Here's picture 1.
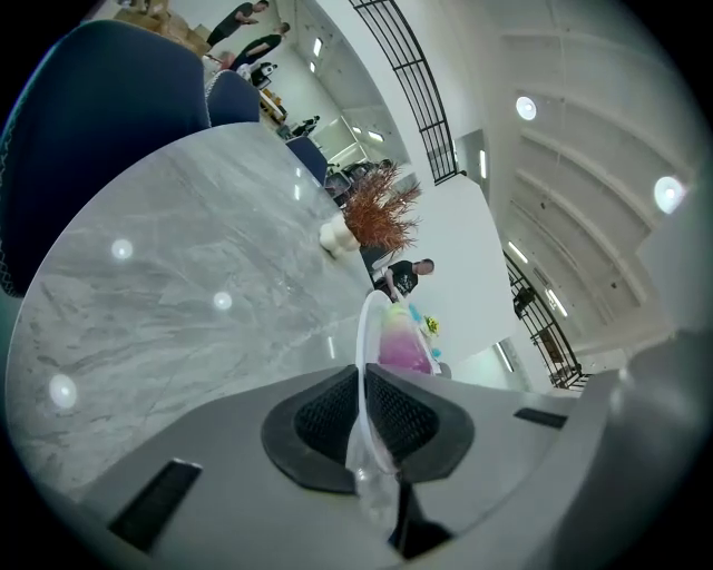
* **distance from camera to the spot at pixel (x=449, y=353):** 2.49 m
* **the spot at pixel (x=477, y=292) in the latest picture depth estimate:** 2.64 m
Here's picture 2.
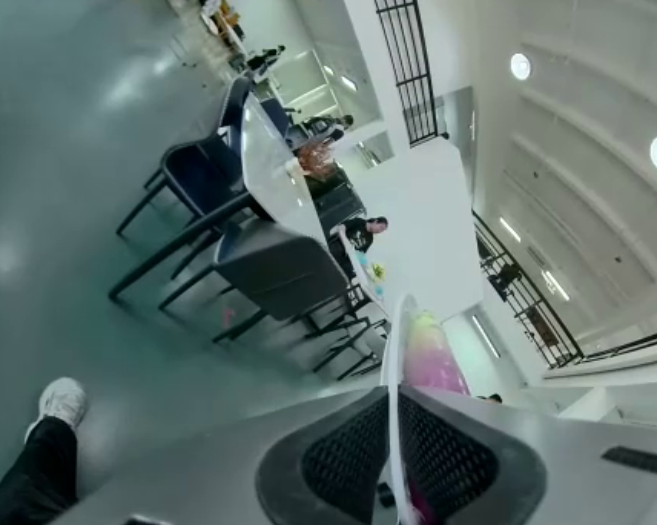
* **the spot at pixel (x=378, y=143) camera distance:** 5.51 m
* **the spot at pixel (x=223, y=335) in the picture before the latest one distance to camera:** 0.12 m
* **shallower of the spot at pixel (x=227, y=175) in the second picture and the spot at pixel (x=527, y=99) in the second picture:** the spot at pixel (x=227, y=175) in the second picture
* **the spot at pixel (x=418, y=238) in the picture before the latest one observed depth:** 3.56 m
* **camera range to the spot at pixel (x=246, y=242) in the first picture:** 0.20 m
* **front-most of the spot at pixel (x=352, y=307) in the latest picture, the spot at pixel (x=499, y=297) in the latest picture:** the spot at pixel (x=352, y=307) in the latest picture
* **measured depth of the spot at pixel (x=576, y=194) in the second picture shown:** 3.42 m
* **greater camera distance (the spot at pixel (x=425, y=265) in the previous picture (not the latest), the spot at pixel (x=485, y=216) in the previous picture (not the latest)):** the spot at pixel (x=485, y=216) in the previous picture (not the latest)
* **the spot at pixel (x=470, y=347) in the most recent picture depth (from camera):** 4.36 m
